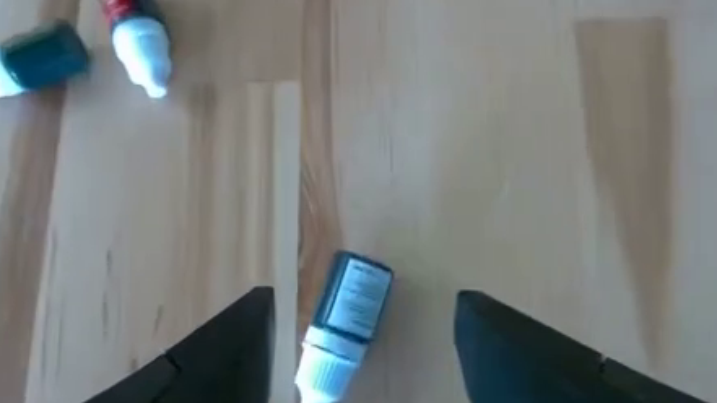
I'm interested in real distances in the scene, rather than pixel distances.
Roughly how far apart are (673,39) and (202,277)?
0.183m

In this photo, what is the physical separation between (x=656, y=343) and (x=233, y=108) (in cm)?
15.9

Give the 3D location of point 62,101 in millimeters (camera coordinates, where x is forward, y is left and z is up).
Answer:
(195, 112, 38)

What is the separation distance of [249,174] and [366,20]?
0.073m

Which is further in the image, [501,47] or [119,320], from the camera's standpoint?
[501,47]

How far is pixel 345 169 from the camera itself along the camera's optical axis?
18.3cm

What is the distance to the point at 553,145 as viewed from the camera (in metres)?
0.183

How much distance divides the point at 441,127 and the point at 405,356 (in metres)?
0.078

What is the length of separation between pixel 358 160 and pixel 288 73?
4.3 centimetres

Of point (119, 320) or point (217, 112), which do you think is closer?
point (119, 320)

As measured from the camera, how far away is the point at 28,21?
20.5cm

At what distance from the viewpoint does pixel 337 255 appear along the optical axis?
16.3 centimetres

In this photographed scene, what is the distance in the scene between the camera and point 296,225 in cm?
17.8

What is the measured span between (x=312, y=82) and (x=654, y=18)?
12.3 centimetres

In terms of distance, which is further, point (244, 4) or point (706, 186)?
point (244, 4)

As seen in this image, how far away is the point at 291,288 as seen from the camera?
17.1 centimetres

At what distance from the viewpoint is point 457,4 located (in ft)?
0.655

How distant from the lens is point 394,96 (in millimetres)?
190

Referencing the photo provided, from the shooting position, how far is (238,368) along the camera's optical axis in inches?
2.82

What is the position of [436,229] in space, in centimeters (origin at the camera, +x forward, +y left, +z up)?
(17.6, -2.5, -1.0)

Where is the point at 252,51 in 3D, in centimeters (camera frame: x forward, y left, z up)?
(19.7, 4.0, 5.6)
